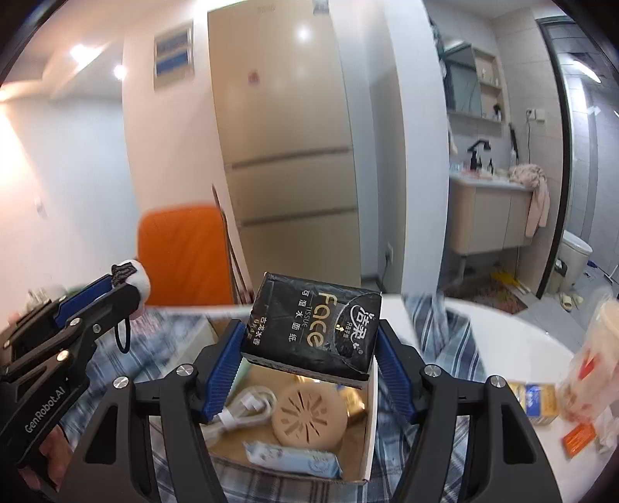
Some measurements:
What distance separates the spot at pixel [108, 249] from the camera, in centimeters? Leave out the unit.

211.8

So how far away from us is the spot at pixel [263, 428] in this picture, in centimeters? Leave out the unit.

20.7

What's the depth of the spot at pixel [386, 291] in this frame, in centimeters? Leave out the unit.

149.2

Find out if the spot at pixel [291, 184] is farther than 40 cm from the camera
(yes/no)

yes

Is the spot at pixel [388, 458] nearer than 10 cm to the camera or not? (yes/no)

no

